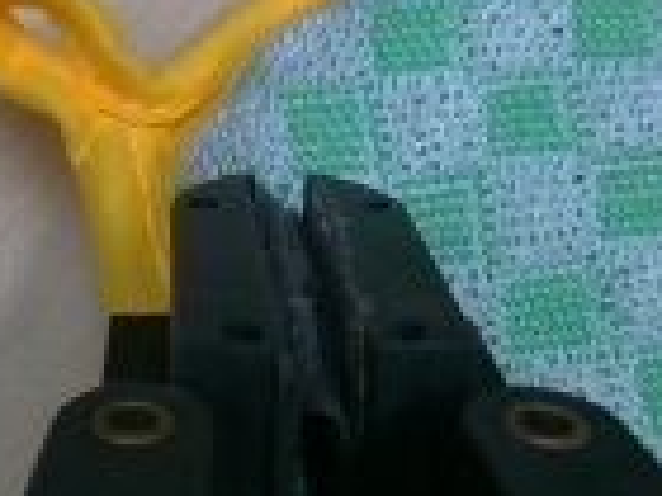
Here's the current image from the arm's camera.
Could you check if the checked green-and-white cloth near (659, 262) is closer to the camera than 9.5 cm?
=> no
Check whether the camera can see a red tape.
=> no
